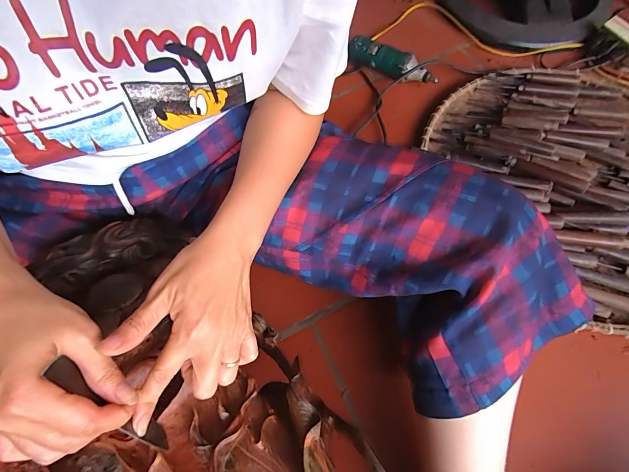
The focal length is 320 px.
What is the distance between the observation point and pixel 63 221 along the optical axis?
0.37m

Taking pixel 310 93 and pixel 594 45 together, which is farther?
pixel 594 45

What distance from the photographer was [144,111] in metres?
0.25

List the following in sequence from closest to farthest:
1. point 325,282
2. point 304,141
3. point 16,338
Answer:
1. point 16,338
2. point 304,141
3. point 325,282

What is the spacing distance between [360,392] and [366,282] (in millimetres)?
186

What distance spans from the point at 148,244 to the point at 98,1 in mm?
227

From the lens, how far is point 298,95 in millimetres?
315

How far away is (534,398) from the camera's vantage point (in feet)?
1.61

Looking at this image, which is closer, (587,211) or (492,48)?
(587,211)

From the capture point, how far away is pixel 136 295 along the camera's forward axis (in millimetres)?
291

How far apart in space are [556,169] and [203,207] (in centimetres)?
60.9

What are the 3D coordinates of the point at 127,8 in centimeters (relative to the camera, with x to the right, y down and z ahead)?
(-11.3, -13.8, 18.7)

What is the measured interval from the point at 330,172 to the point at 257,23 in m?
0.16

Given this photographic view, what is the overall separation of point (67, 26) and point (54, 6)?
0.41 inches

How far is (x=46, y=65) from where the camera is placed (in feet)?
0.66

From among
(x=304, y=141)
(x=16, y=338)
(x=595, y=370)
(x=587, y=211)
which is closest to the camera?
(x=16, y=338)

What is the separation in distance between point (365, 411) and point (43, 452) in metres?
0.36

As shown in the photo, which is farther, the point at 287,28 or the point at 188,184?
the point at 188,184

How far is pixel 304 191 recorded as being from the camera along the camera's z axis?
34.8 centimetres

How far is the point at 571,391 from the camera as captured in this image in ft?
1.57

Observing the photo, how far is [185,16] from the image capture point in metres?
0.20

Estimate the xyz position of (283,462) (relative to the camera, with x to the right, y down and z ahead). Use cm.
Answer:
(-2.5, 17.9, 26.0)

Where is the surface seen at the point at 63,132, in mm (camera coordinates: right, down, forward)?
(-182, -75, 227)
